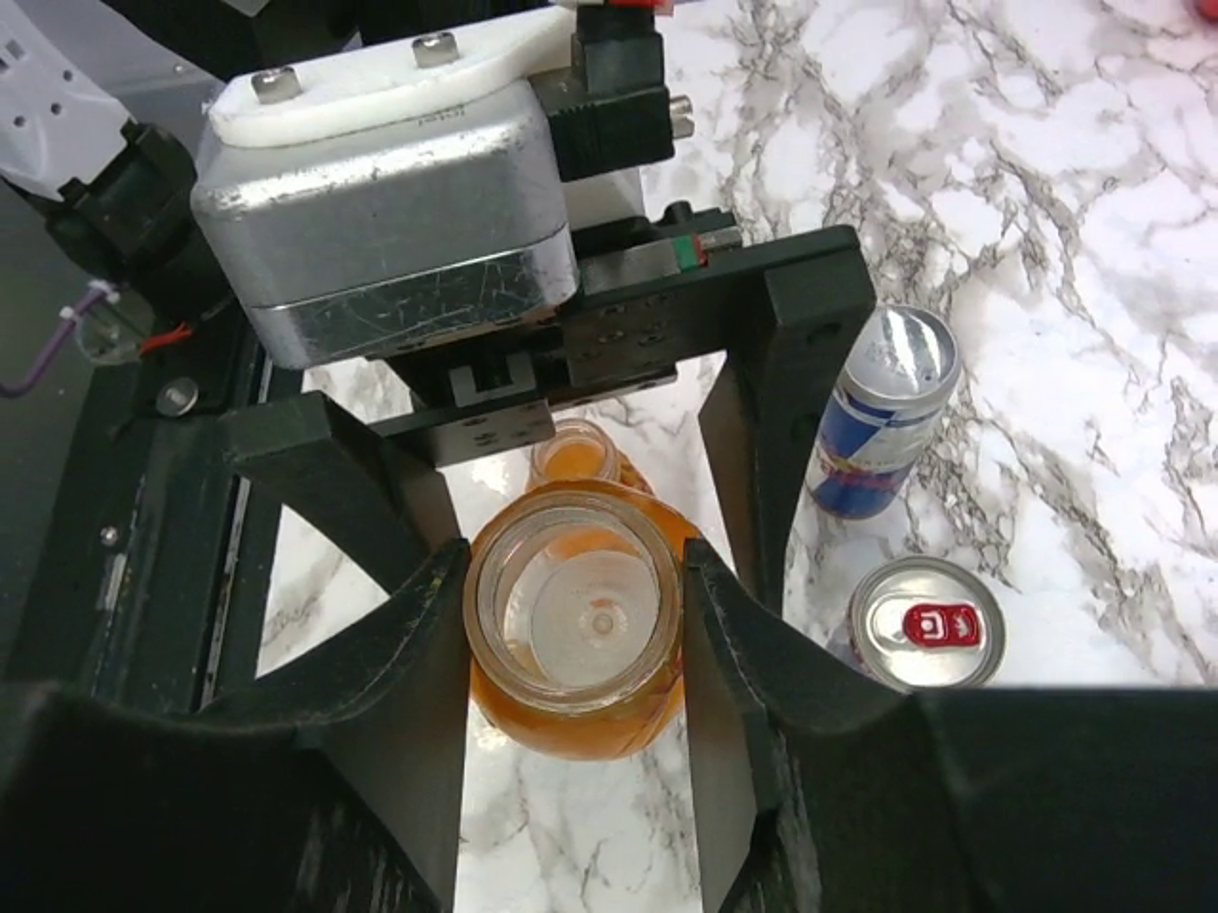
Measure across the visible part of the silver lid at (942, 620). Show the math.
Actual size ≈ 5.2 cm
Endpoints: (849, 626), (1001, 617)
Size in pixels = √((1001 − 849)² + (626 − 617)²) = 152 px
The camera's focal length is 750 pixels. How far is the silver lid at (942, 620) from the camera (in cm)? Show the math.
Depth = focal length × actual size ÷ size in pixels = 750 × 5.2 ÷ 152 = 25.7 cm
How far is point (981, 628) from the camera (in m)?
0.26
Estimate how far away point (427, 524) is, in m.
0.18
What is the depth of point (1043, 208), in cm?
48.3
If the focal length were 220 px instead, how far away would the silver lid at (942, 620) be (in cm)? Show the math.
Depth = focal length × actual size ÷ size in pixels = 220 × 5.2 ÷ 152 = 7.5 cm
